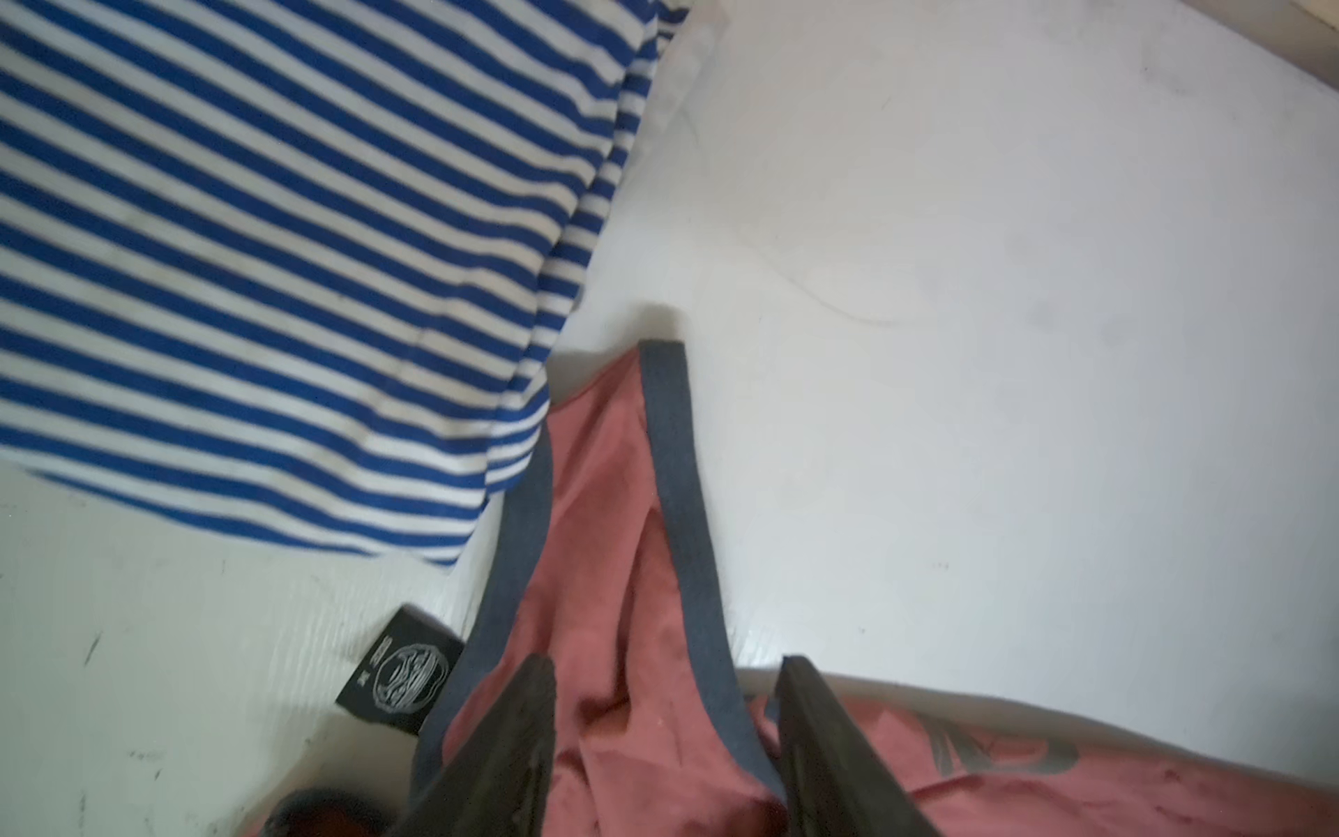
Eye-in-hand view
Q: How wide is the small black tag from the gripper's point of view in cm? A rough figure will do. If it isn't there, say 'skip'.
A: Approximately 3 cm.
